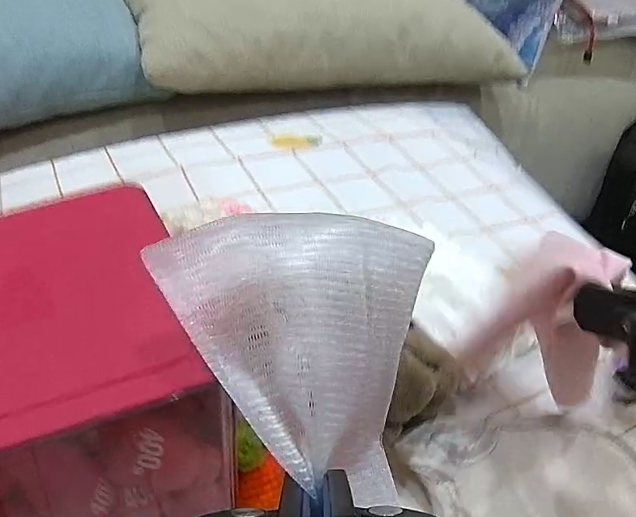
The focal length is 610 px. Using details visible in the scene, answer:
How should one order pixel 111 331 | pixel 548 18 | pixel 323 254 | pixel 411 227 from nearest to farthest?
pixel 323 254
pixel 111 331
pixel 411 227
pixel 548 18

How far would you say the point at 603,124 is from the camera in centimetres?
86.5

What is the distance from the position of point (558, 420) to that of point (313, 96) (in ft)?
1.444

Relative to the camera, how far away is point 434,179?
515mm

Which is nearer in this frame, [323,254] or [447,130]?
[323,254]

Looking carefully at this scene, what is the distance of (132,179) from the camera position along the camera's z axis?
1.525 ft

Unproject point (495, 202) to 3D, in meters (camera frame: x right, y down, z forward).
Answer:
(0.149, -0.050, 0.497)

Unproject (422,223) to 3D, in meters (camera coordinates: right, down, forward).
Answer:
(0.080, -0.028, 0.460)

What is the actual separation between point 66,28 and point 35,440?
493 millimetres

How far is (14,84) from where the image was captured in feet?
1.601

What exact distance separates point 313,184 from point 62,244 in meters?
0.292

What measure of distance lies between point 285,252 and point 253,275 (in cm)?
1.0

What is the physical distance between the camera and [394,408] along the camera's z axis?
26.2 centimetres

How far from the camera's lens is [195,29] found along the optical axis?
0.541 m

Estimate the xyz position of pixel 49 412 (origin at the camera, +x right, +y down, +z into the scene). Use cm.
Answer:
(-7.7, 4.2, 15.6)

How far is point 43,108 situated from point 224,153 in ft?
0.610

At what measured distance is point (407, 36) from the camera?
0.620 m

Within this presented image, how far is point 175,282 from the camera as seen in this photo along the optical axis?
0.477ft

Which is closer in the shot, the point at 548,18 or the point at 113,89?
the point at 113,89

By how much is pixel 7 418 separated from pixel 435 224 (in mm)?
362

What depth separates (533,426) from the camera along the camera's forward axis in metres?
0.303

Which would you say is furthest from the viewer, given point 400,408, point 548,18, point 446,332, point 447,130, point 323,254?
point 548,18

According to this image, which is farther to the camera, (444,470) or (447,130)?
(447,130)
